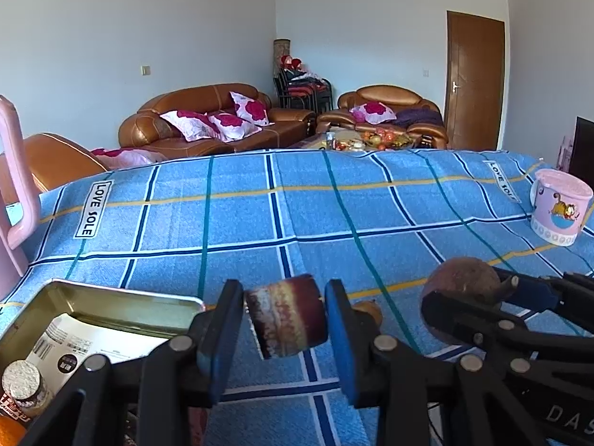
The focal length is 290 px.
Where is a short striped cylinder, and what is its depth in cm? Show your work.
Pixel: (287, 317)
Opposite edges: (253, 327), (324, 307)
Size in the image = √((324 - 253)² + (327 - 307)²) = 74 px
Real size ≈ 2.9 cm
Distance = focal length · real size / size in the image = 290 · 2.9 / 74 = 11.4 cm
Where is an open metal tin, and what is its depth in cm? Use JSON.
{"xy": [68, 298], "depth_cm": 18.1}
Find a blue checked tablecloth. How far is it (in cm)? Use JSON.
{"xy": [244, 222], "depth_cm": 31.3}
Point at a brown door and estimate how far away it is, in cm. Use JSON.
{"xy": [475, 79], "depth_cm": 310.5}
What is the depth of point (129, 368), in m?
0.069
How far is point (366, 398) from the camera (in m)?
0.063
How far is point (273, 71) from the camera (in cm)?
405.6
